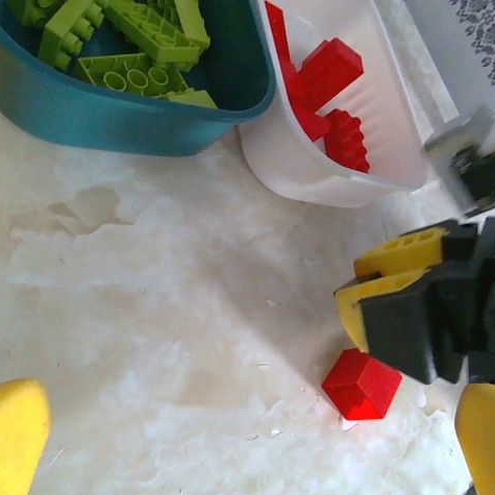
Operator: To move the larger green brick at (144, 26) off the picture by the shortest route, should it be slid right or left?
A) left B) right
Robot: A)
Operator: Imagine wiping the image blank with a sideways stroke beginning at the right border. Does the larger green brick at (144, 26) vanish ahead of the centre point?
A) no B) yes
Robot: A)
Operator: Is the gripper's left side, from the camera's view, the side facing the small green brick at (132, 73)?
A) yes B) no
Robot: A)
